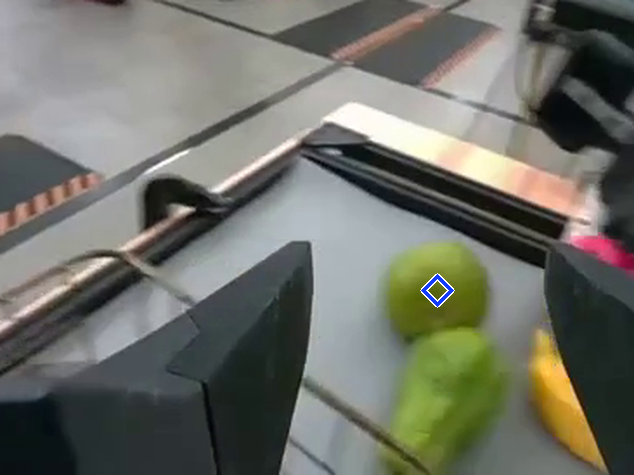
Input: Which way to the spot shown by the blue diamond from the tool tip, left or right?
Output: Looks like right.
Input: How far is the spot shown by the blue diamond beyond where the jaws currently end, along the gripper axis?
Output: 24.3 centimetres.
